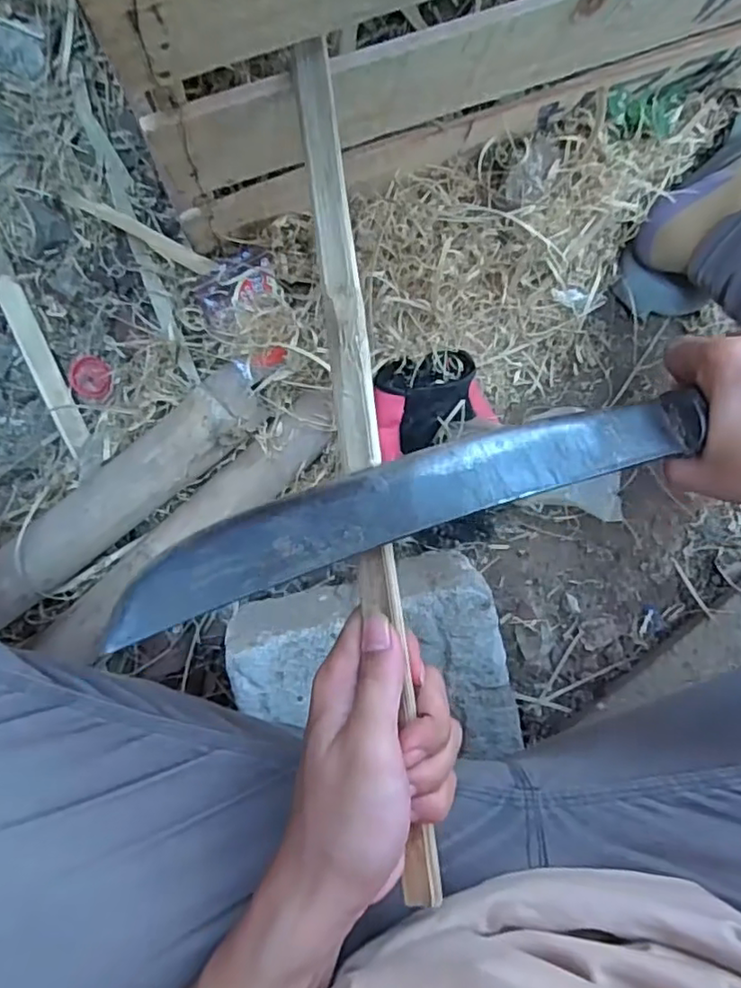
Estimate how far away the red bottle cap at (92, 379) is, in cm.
52.1
